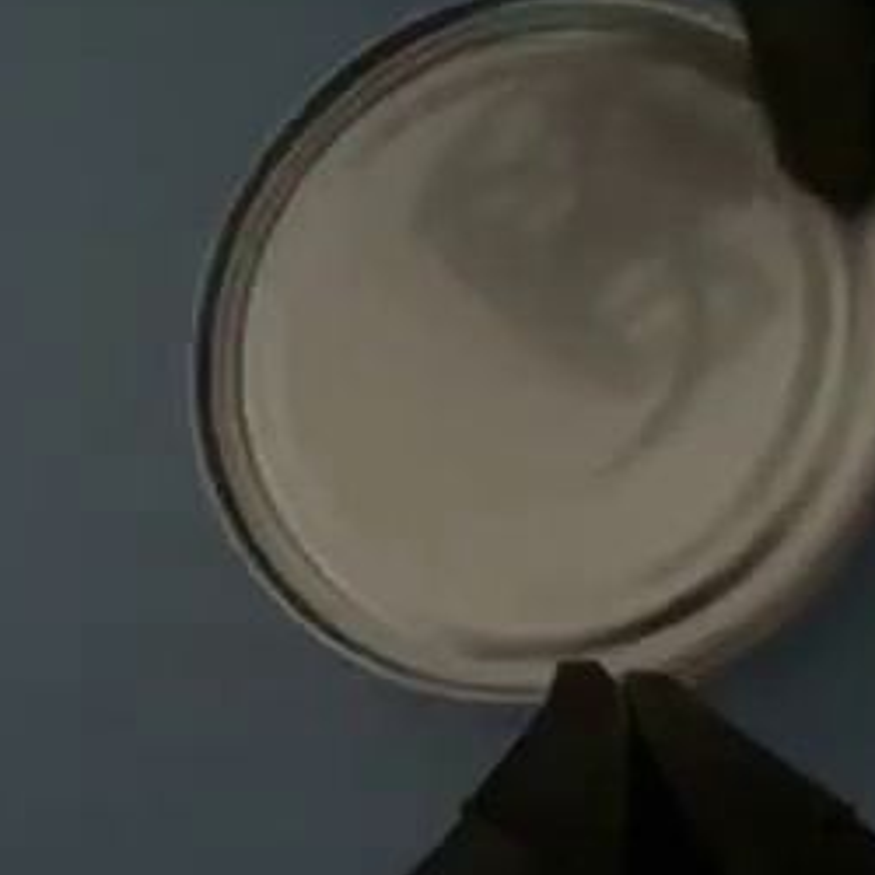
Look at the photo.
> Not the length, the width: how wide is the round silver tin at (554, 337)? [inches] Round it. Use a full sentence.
In reality, the round silver tin at (554, 337) is 3 in wide.
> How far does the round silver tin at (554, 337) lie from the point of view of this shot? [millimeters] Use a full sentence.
The distance between the lens and the round silver tin at (554, 337) is 141 mm.
